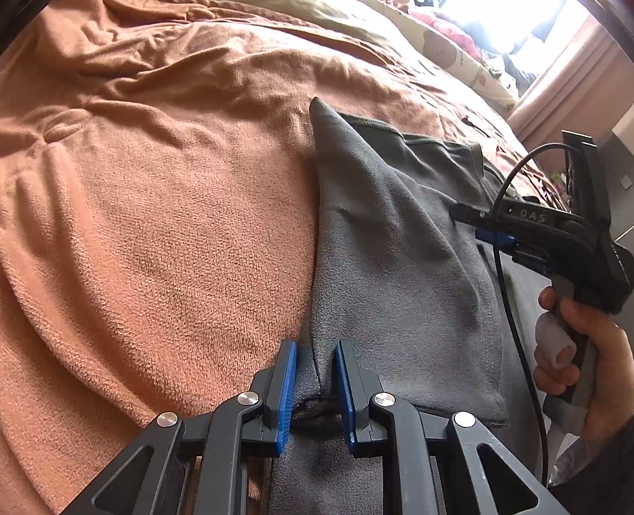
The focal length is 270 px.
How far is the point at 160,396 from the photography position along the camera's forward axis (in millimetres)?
75

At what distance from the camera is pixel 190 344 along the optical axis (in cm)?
9.5

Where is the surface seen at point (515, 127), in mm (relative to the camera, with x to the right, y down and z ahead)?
(1036, -711, 990)

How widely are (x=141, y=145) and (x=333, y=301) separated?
0.519ft

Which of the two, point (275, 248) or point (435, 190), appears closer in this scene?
point (275, 248)

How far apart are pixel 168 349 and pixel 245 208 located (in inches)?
3.33

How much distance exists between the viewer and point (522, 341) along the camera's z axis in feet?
0.544

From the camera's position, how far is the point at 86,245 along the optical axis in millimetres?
86

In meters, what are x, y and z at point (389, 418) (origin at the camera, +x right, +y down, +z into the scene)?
(0.022, 0.047, 0.066)

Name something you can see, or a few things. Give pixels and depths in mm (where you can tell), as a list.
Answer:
- orange blanket [137, 217]: 113 mm
- bright window [505, 13]

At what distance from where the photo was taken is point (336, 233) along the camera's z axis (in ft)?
0.480

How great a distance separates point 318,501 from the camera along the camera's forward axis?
71 millimetres

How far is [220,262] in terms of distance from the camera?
119 mm

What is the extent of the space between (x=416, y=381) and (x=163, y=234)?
145mm

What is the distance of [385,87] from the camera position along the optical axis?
260mm

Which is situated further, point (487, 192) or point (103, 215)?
point (487, 192)

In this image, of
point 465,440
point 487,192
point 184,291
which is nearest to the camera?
point 465,440

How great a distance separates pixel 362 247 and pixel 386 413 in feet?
0.313
